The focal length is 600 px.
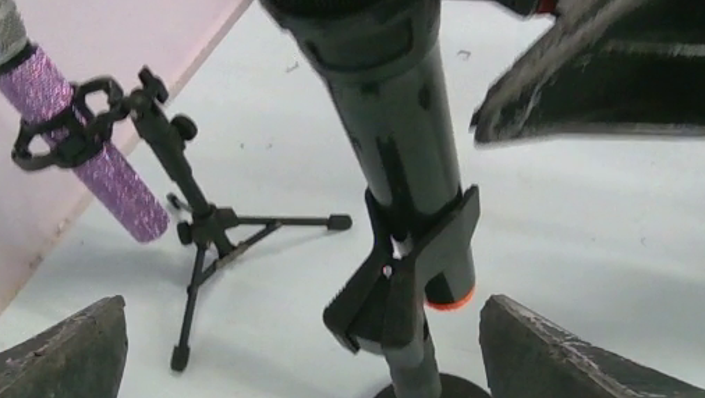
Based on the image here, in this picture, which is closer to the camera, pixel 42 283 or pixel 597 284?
pixel 597 284

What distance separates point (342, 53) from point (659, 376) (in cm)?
10.8

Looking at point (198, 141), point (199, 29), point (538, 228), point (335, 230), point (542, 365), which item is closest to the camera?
point (542, 365)

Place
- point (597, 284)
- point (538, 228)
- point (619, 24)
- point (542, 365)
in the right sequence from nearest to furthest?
point (542, 365) < point (619, 24) < point (597, 284) < point (538, 228)

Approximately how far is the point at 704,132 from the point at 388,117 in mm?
89

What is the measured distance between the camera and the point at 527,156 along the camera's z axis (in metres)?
0.561

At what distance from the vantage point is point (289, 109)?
0.672 m

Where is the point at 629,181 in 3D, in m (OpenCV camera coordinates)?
(0.231, -0.014, 0.521)

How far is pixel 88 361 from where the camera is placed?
0.116m

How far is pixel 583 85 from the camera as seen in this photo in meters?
0.156

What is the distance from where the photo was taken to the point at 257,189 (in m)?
0.600

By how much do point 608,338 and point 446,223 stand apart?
258mm

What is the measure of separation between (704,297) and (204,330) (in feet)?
1.270

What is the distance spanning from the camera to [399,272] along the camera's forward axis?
0.769 feet

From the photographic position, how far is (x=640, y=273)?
464 millimetres

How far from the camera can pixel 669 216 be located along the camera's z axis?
492mm

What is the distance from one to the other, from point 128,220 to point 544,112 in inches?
16.34

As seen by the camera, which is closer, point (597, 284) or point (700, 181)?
point (597, 284)

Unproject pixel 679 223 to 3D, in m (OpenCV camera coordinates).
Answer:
(0.255, 0.020, 0.487)

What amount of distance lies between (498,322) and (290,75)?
610mm

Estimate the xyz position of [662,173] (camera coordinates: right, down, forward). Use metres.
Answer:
(0.258, -0.021, 0.520)

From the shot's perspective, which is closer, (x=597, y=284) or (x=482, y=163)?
(x=597, y=284)

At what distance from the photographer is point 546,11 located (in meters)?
0.228
